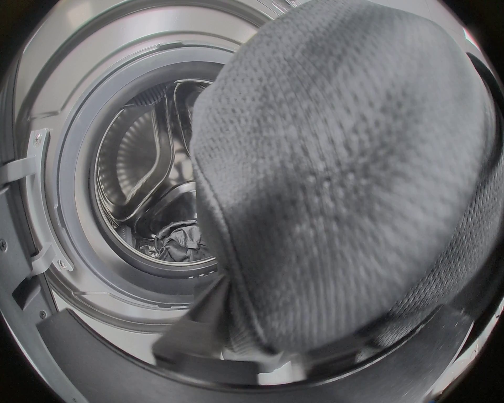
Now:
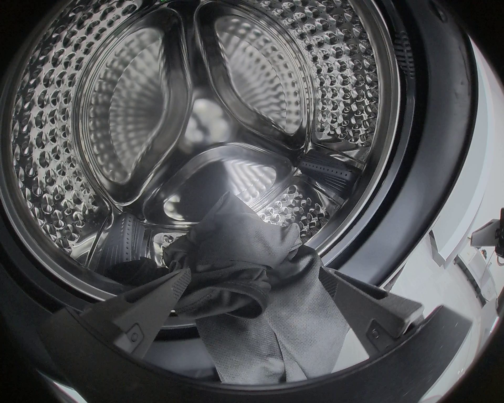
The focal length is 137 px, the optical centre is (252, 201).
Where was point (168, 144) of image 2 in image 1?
[157, 180]
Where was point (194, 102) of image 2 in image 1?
[175, 153]
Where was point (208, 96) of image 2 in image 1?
[181, 152]
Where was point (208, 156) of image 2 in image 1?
[182, 188]
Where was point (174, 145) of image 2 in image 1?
[161, 181]
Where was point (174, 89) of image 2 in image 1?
[162, 147]
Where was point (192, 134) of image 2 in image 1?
[172, 175]
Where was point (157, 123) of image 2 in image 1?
[151, 167]
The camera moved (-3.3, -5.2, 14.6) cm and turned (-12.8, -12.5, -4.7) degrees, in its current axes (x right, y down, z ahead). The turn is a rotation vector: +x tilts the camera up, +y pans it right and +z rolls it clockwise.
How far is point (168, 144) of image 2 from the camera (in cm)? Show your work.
In image 1: (157, 180)
Lens distortion: too large to triangulate
Depth by eye ≈ 19.5 cm
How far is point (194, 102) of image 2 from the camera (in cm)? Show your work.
In image 1: (175, 153)
Lens distortion: too large to triangulate
Depth by eye ≈ 17.3 cm
